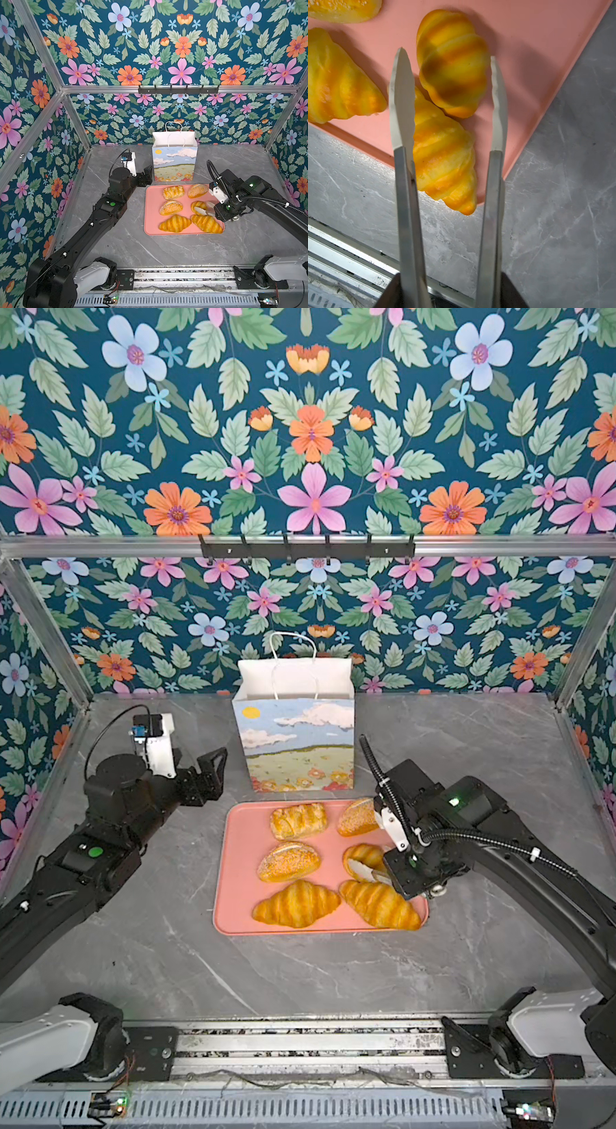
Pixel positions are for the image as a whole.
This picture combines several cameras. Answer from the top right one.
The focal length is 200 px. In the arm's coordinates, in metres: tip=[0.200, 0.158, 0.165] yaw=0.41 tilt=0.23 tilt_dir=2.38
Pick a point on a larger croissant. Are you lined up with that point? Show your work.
Larger croissant: pixel (440, 152)
Where the gripper would land: (456, 193)
Error right in the picture ≈ -0.015 m
Error up in the picture ≈ 0.041 m
Picture right, in the arm's axes = (cos(yaw), sin(yaw)) = (cos(0.41), sin(0.41)) = (0.917, 0.399)
Picture up, in the arm's axes = (-sin(yaw), cos(yaw)) = (-0.399, 0.917)
Move = error right × picture right + error up × picture up = -0.015 × (0.917, 0.399) + 0.041 × (-0.399, 0.917) = (-0.030, 0.032) m
Target = tip + move = (0.200, 0.158) + (-0.030, 0.032) = (0.170, 0.190) m
Distance to move = √((-0.030)² + 0.032²) = 0.044 m
Lined up (within 0.02 m)? 0.044 ≥ 0.02, so no
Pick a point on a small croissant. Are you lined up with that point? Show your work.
Small croissant: pixel (451, 60)
Where the gripper would land: (456, 193)
Error right in the picture ≈ -0.005 m
Error up in the picture ≈ 0.114 m
Picture right, in the arm's axes = (cos(yaw), sin(yaw)) = (cos(0.41), sin(0.41)) = (0.917, 0.399)
Picture up, in the arm's axes = (-sin(yaw), cos(yaw)) = (-0.399, 0.917)
Move = error right × picture right + error up × picture up = -0.005 × (0.917, 0.399) + 0.114 × (-0.399, 0.917) = (-0.050, 0.103) m
Target = tip + move = (0.200, 0.158) + (-0.050, 0.103) = (0.150, 0.261) m
Distance to move = √((-0.050)² + 0.103²) = 0.114 m
Lined up (within 0.02 m)? 0.114 ≥ 0.02, so no
